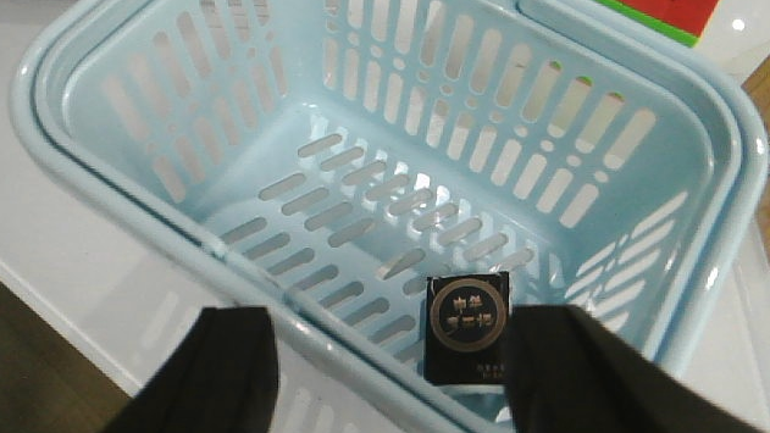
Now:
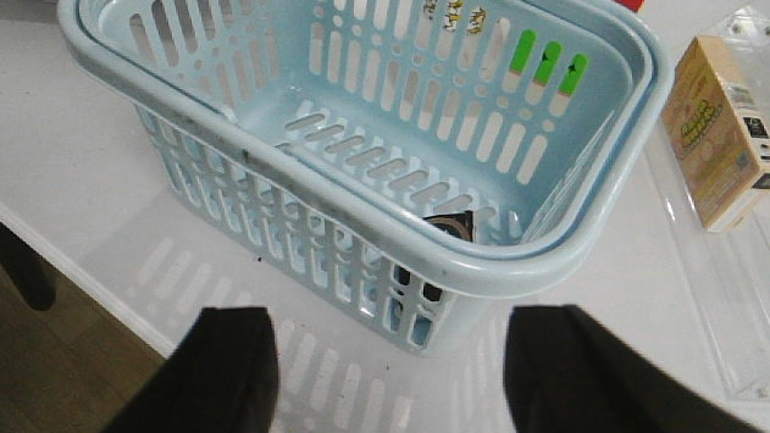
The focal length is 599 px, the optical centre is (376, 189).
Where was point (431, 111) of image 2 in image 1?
[462, 142]
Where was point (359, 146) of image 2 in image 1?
[380, 175]
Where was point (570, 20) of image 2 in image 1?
[637, 70]
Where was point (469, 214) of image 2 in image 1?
[505, 275]
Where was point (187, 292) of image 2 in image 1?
hidden
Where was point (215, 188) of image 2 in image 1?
hidden
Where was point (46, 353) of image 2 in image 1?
hidden
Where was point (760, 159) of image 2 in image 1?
out of view
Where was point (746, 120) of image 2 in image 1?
out of view
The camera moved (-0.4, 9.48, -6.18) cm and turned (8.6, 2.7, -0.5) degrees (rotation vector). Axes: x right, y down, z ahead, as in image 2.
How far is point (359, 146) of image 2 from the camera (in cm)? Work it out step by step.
Match in image 1: (380, 175)
Lens distortion: small
Corrected for the turn = (380, 175) rotated by (-8.6, -2.7, 0.5) degrees = (351, 265)
Shift in y = 265 - 146 = 119 px
Pixels from centre = 265 - 189 = 76 px
Depth = (focal length · move down - pixels from centre · move ahead) / shift = (599 · 9.48 - 76 · (-6.18)) / 119 = (5678.52 - (-469.68)) / 119 = 6148.2 / 119 = 51.7 cm
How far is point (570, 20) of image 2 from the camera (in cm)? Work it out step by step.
Match in image 1: (637, 70)
Lens distortion: small
Corrected for the turn = (637, 70) rotated by (-8.6, -2.7, 0.5) degrees = (600, 165)
Shift in y = 165 - 20 = 145 px
Pixels from centre = 165 - 189 = -24 px
Depth = (focal length · move down - pixels from centre · move ahead) / shift = (599 · 9.48 - (-24) · (-6.18)) / 145 = (5678.52 - 148.32) / 145 = 5530.2 / 145 = 38.1 cm
